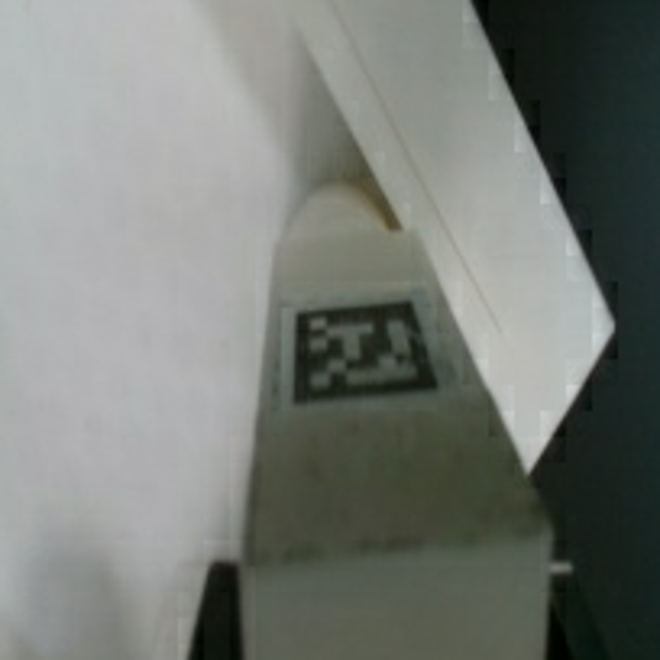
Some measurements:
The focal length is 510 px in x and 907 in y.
<question>Can you estimate how far point 50,234 is from point 208,283?
Options: 0.147 meters | 0.292 meters | 0.074 meters | 0.038 meters</question>
<answer>0.038 meters</answer>
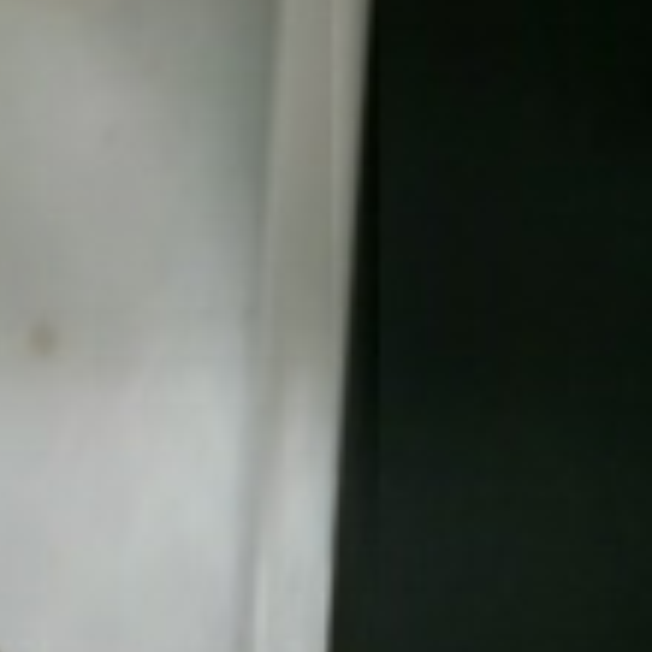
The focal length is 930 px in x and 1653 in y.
<question>Can you estimate how far point 222,8 is from point 506,216?
Options: 0.035 meters | 0.054 meters</question>
<answer>0.035 meters</answer>
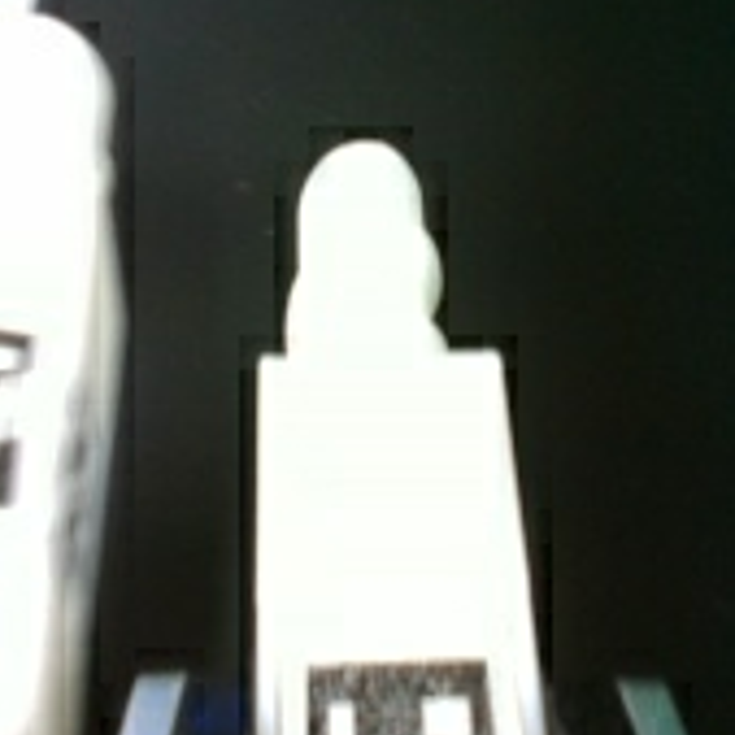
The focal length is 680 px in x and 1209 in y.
<question>Can you estimate how far point 176,163 is from point 628,128?
Options: 0.127 meters | 0.198 meters | 0.082 meters | 0.053 meters</question>
<answer>0.127 meters</answer>
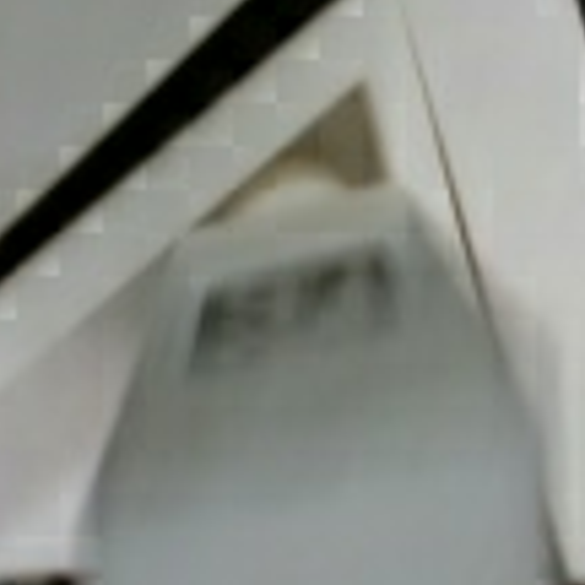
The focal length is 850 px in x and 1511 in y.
<question>Can you estimate how far point 501,35 is from point 560,176, in m?</question>
<answer>0.013 meters</answer>
